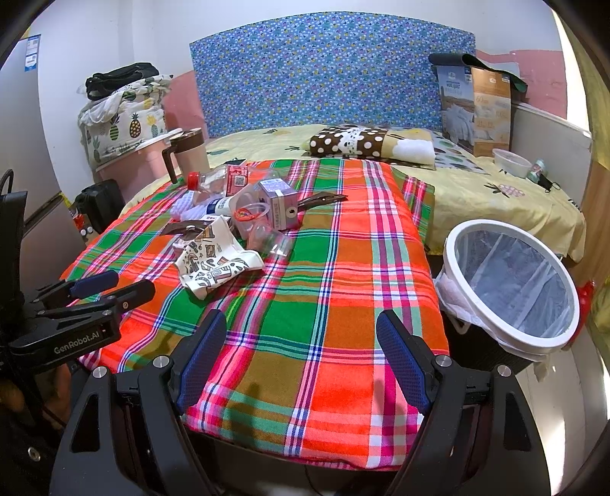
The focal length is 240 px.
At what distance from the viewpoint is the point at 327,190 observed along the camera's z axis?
0.40 m

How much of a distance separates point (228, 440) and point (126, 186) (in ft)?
4.48

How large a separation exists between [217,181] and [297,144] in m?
0.80

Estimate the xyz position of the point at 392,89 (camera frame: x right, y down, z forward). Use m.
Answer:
(0.579, -1.005, 1.096)

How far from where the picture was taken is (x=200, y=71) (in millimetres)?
1153

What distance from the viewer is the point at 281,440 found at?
0.358 feet

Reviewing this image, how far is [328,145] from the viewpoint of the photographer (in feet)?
2.62

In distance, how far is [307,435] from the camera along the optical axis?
112mm

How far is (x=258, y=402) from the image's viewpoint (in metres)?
0.13

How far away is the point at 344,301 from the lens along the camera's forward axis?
21.0 centimetres

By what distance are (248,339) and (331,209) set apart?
0.23 meters

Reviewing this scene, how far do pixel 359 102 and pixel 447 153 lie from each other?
2.149ft

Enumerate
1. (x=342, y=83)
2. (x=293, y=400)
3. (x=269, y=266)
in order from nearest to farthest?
(x=293, y=400)
(x=269, y=266)
(x=342, y=83)

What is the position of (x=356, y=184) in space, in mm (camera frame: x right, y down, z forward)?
(103, -122, 393)

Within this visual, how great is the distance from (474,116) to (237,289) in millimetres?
1279

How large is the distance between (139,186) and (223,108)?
0.78 metres

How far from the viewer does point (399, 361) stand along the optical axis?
0.283 ft

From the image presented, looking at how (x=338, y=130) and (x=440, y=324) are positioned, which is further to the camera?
(x=338, y=130)

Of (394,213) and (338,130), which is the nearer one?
(394,213)

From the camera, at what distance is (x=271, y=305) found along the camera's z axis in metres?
0.21

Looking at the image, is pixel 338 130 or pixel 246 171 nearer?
pixel 246 171

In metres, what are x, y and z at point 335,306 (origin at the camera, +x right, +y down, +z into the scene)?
(0.033, 0.047, 0.206)

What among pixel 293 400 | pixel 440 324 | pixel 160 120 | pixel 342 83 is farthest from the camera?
pixel 342 83
